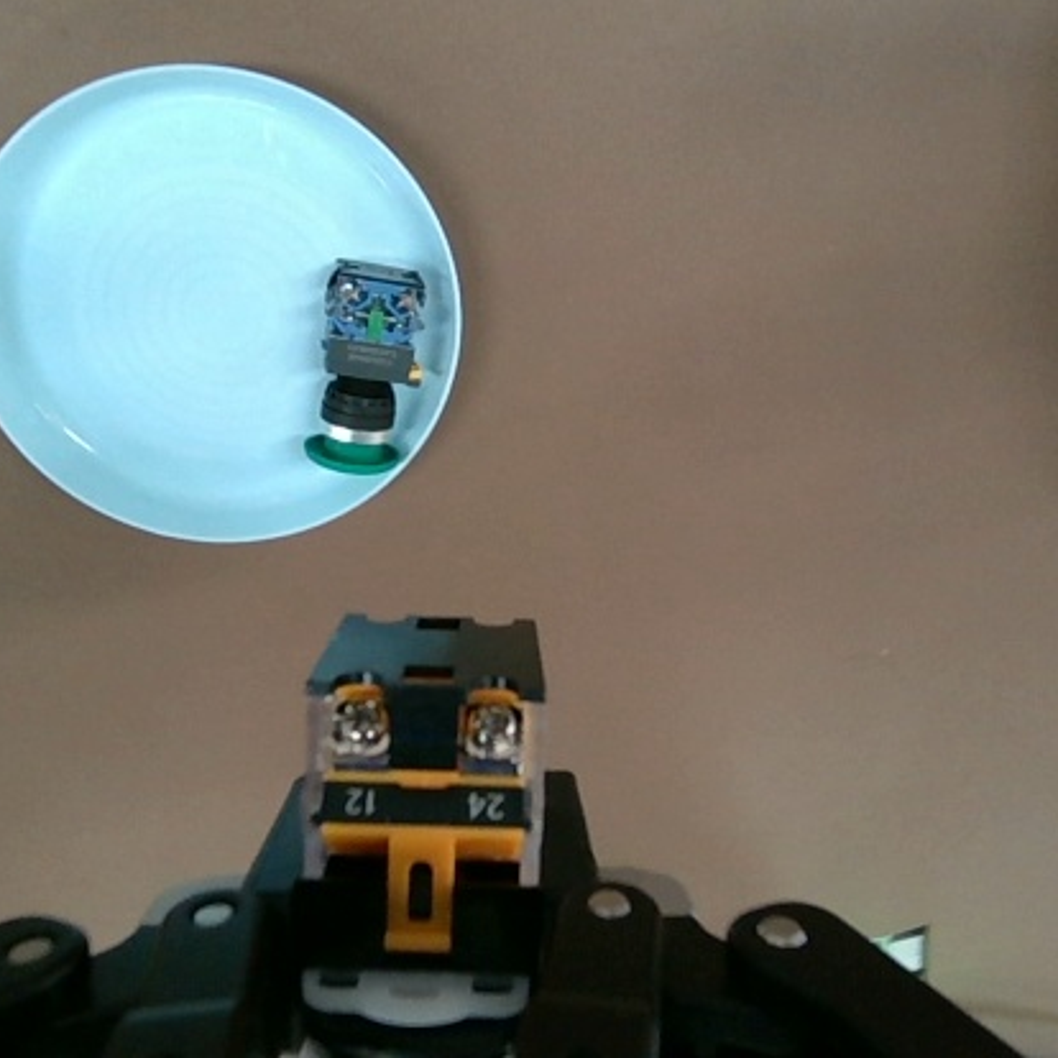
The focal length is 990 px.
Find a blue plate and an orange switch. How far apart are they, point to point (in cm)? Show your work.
Blue plate: pixel (134, 315), depth ≈ 38.3 cm
Orange switch: pixel (422, 793), depth ≈ 12.0 cm
Offset in the image plane ≈ 16.3 cm
Depth offset = 38.3 - 12.0 = 26.3 cm
Distance = √(offset in the image plane² + depth offset²) = √(16.3² + 26.3²) = 30.9 cm
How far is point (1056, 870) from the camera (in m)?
0.584
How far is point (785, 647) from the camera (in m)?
0.490
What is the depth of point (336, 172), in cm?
37.0
